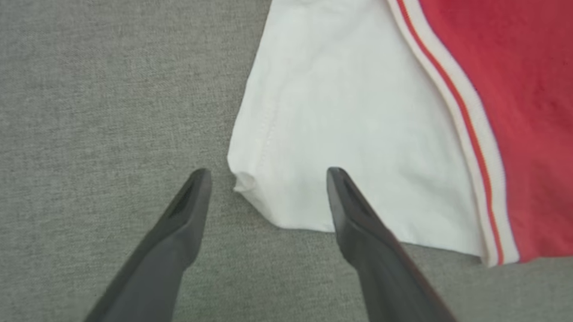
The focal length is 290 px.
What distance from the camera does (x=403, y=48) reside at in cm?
15.2

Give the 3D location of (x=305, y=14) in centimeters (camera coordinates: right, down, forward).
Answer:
(0.9, -7.5, 14.8)

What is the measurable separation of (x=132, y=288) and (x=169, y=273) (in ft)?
0.038

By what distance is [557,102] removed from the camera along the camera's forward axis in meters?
0.148

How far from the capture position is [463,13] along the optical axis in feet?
0.501

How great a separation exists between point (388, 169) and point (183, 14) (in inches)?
4.93

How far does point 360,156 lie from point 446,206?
1.84 inches

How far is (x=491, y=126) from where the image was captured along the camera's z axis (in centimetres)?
14.6

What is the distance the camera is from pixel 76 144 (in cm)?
12.2

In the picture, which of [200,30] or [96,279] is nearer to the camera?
[96,279]

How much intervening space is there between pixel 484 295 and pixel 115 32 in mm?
217

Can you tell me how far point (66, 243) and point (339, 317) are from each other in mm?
123

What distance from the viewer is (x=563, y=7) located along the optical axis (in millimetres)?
138

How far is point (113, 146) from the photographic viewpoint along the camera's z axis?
4.89 inches

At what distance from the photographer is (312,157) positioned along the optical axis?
0.136m

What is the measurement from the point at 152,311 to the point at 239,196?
0.069 m

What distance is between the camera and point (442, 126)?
0.148 meters

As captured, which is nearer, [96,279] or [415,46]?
[96,279]

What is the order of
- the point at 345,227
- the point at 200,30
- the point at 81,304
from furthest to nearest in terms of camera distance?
the point at 200,30, the point at 81,304, the point at 345,227

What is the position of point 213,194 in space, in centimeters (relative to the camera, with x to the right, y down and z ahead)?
(-3.3, 1.5, 12.8)

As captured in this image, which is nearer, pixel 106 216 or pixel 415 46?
pixel 106 216

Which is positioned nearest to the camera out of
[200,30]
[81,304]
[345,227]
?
[345,227]

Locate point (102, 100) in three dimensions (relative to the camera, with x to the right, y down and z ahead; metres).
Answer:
(-0.085, -0.028, 0.127)
